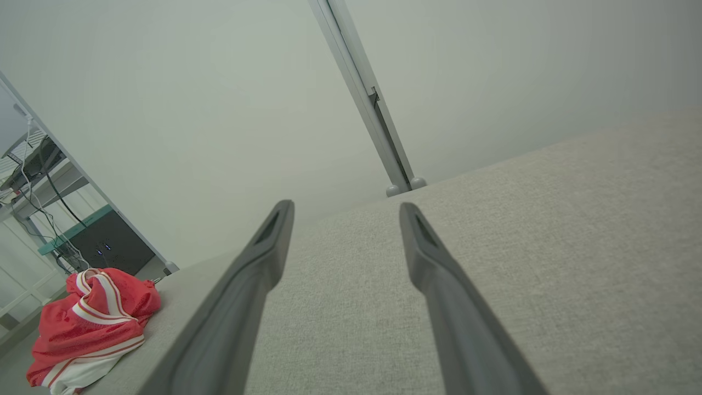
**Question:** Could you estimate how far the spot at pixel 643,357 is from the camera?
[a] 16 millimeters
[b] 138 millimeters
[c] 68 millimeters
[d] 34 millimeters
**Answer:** b

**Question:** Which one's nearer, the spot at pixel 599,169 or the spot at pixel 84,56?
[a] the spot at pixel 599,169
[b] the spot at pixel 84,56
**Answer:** a

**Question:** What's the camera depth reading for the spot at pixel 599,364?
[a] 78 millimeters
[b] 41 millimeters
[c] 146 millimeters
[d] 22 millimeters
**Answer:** c

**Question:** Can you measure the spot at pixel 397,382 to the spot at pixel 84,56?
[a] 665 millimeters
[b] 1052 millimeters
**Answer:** b

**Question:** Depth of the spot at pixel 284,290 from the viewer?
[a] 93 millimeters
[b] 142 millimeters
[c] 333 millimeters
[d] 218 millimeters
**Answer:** c

